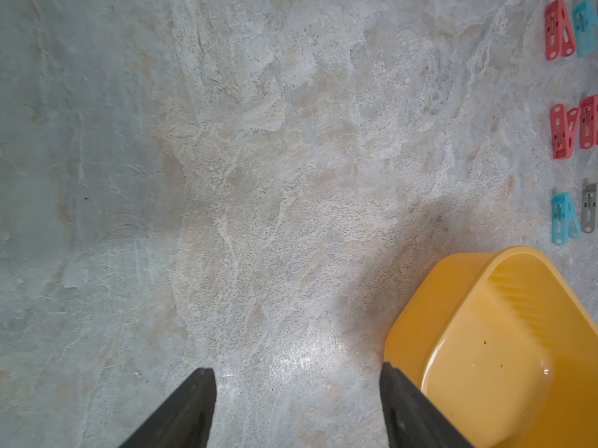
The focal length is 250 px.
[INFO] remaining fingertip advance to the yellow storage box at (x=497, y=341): 12.8 cm
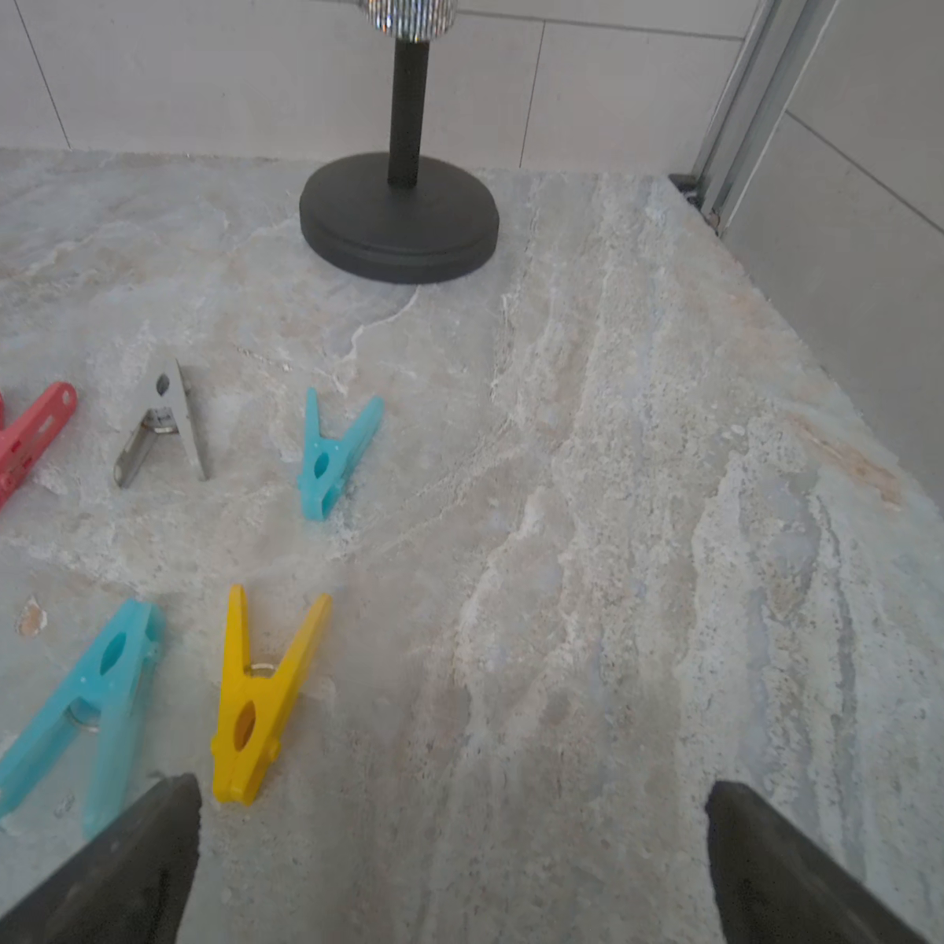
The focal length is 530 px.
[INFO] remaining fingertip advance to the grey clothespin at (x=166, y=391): 14.2 cm
